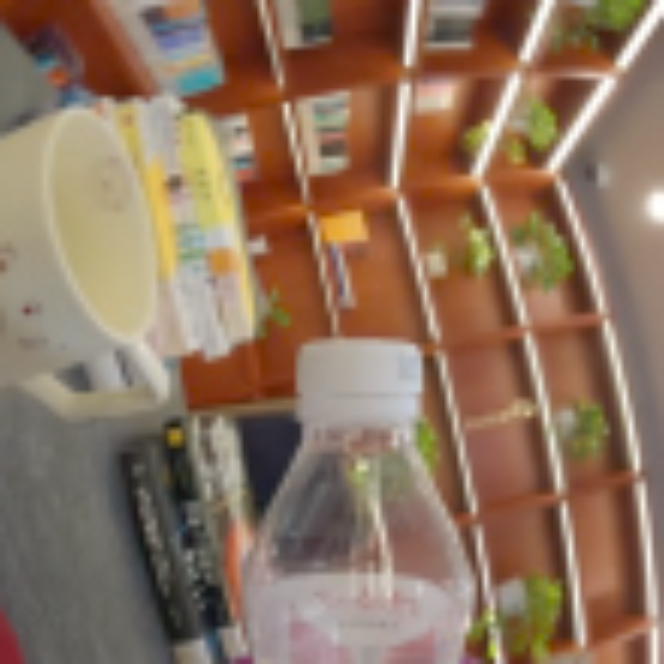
The actual distance between the spot at (648, 250) and the spot at (552, 395) is close to 0.87 meters.
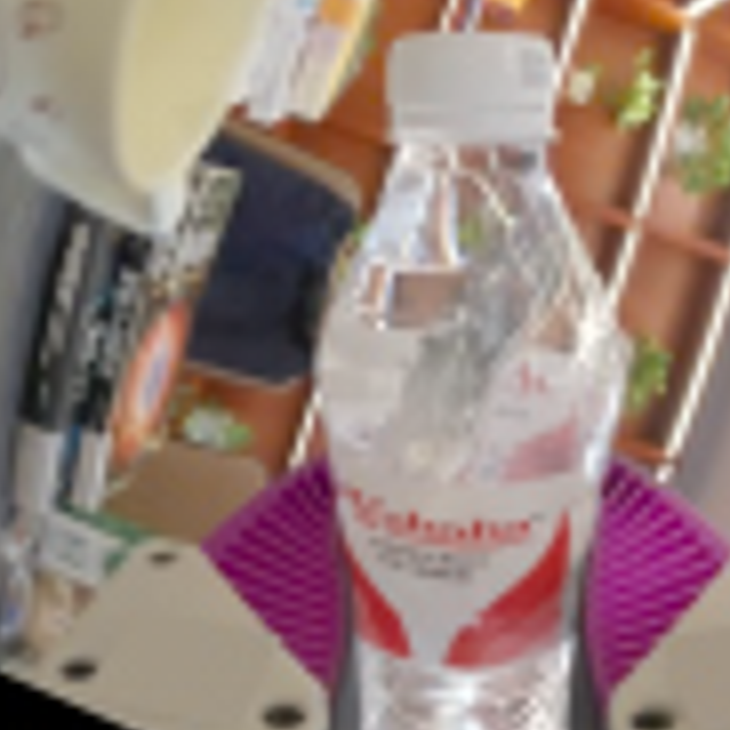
The actual distance between the spot at (701, 501) and the spot at (84, 525) is close to 2.45 meters.
